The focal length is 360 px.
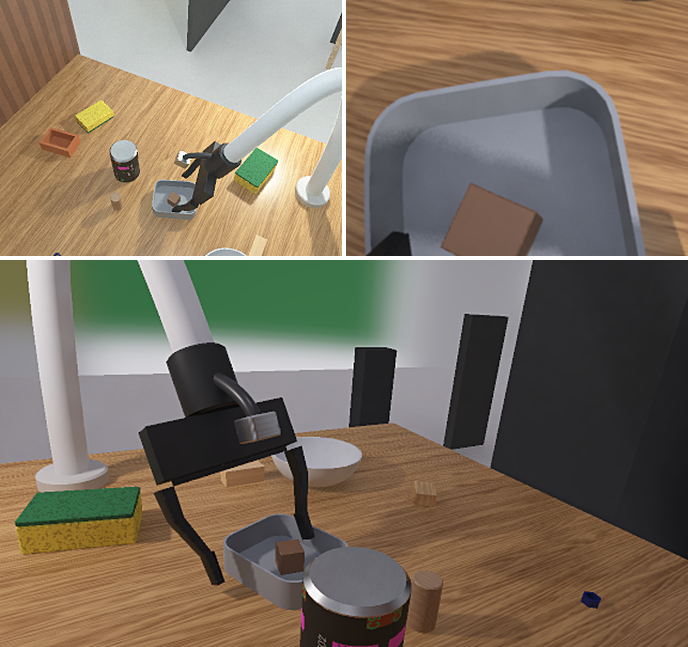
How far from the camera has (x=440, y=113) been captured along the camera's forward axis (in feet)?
0.509

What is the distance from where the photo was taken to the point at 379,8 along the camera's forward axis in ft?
0.674

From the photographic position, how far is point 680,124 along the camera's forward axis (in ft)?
0.495

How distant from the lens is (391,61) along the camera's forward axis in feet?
0.619

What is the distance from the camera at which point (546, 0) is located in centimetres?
18.6

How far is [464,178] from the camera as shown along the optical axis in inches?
6.13

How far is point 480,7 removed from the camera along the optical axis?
0.192m

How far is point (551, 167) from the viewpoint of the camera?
151mm

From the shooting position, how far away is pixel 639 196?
143 mm
